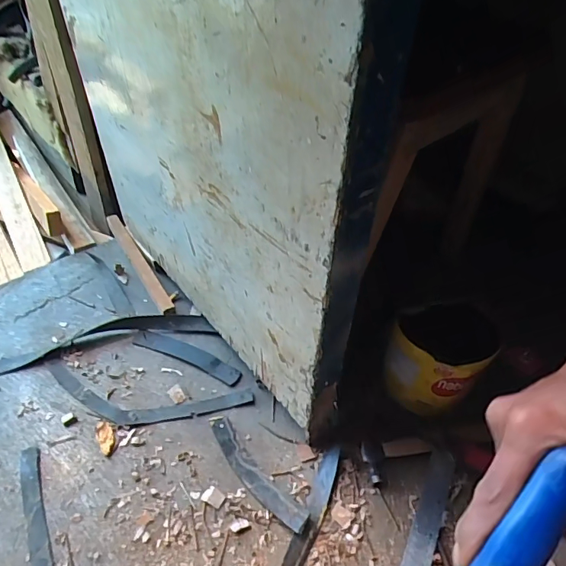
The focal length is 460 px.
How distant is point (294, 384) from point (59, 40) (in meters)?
0.713

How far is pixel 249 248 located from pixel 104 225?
651 millimetres

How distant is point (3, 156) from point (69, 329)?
54.1 centimetres

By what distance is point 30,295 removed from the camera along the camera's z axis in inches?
33.83

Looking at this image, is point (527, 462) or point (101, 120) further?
point (101, 120)

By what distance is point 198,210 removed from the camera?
0.605m

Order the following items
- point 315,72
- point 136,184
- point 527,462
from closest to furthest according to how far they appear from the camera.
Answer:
point 527,462 < point 315,72 < point 136,184

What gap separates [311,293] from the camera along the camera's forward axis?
474mm

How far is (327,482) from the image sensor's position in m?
0.670

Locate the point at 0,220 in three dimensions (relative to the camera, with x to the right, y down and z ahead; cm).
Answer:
(-63.4, -14.1, 102.3)

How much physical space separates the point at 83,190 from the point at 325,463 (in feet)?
2.720

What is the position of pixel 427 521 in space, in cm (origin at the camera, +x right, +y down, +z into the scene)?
(20.0, 33.0, 63.2)

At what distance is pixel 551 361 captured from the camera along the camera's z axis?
2.523 ft

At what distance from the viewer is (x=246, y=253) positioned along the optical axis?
554 mm

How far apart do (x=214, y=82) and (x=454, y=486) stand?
64.8 centimetres

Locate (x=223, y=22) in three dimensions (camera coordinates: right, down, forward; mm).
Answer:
(-50, -217, 380)

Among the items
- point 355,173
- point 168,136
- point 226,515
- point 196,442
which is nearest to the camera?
point 355,173

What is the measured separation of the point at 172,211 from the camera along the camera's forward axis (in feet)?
2.256

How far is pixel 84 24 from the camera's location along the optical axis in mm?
633

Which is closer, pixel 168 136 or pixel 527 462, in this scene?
pixel 527 462

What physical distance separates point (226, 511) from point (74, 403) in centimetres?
29.8

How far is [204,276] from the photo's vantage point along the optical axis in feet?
2.329

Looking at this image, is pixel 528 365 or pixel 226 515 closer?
pixel 226 515
